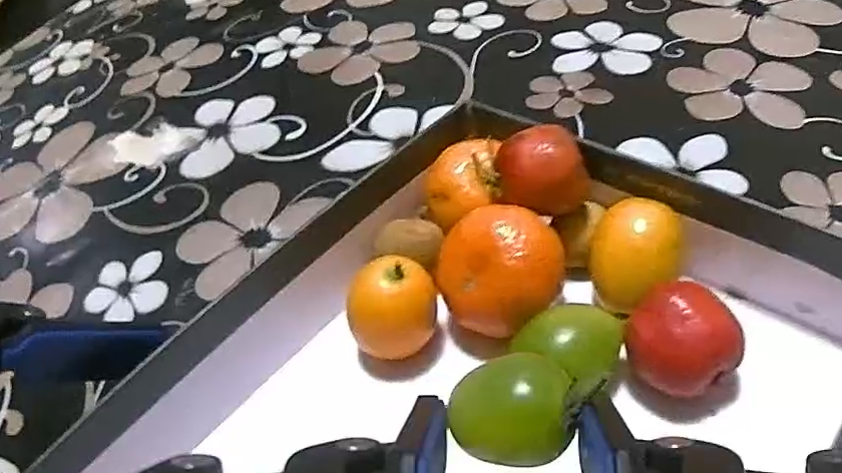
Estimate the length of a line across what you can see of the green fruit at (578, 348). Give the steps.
True span: about 2.8 cm
Edges: (541, 314), (611, 378)
Apparent span = sqrt((611 - 541)^2 + (378 - 314)^2) = 95 px
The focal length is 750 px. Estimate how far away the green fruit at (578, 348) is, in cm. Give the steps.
Distance = focal length * true span / apparent span = 750 * 2.8 / 95 = 22.1 cm
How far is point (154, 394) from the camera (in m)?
0.21
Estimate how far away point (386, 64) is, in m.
0.39
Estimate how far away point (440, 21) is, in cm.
42.3
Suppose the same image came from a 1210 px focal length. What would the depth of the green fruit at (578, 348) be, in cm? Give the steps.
Distance = focal length * true span / apparent span = 1210 * 2.8 / 95 = 35.7 cm
